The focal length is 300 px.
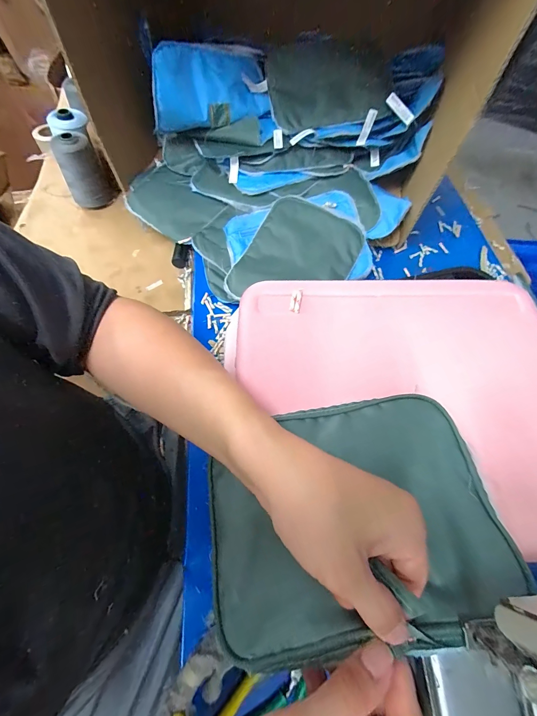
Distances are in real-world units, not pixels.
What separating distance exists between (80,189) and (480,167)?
7.091 feet

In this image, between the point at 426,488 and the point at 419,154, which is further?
the point at 419,154

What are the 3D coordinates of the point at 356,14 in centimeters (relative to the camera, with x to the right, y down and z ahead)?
(14.8, -57.4, 50.7)

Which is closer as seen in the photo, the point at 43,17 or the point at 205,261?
the point at 205,261

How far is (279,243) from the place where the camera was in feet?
1.667

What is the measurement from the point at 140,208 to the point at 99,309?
0.388m

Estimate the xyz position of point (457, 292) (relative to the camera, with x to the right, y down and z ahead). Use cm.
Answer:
(20.8, -7.2, 33.5)

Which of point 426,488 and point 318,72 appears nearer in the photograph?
point 426,488

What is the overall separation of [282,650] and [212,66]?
74.0 centimetres

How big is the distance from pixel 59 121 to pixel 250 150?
0.336 metres

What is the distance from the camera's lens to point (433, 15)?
1.660 feet

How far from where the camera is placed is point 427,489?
0.233 meters

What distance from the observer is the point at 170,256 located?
21.41 inches

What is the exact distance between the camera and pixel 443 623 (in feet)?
0.583

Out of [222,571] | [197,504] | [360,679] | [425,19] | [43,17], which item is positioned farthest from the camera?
[43,17]

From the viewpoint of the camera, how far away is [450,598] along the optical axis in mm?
187

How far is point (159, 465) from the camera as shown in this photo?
1.481 feet

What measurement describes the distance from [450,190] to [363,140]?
0.215 m

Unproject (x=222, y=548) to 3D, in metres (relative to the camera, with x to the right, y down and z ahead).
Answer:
(-0.035, 0.146, 0.232)

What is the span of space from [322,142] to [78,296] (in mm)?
520

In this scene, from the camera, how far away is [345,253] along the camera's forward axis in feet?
1.609

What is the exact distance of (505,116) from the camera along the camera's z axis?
162.8cm

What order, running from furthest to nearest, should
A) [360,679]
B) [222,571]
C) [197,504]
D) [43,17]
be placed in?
[43,17] > [197,504] > [222,571] > [360,679]
